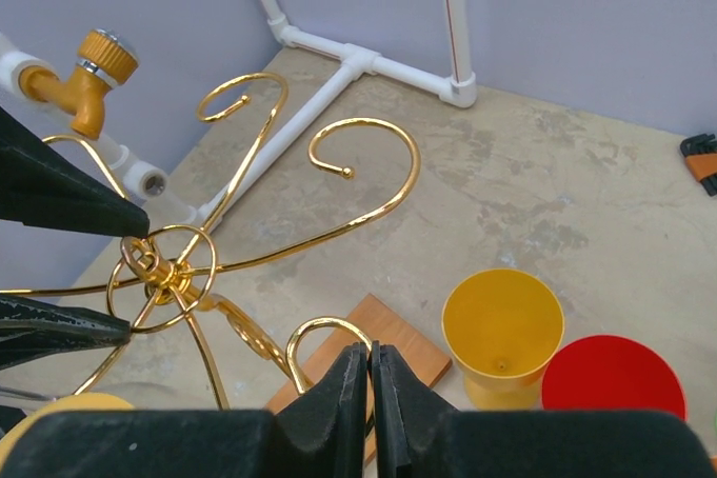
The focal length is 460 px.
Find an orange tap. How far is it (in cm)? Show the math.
Position in the image: (108, 60)
Endpoints: (58, 107), (113, 34)
Size in pixels = √((113 − 58)² + (107 − 34)²) = 91 px
Real size ≈ 7.2 cm
Distance from the camera = focal length × real size / size in pixels = 460 × 7.2 / 91 = 36.4 cm
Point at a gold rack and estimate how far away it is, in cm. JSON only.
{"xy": [167, 276], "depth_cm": 20.4}
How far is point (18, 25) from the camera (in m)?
0.523
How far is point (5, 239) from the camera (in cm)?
59.8
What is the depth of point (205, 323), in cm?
57.6
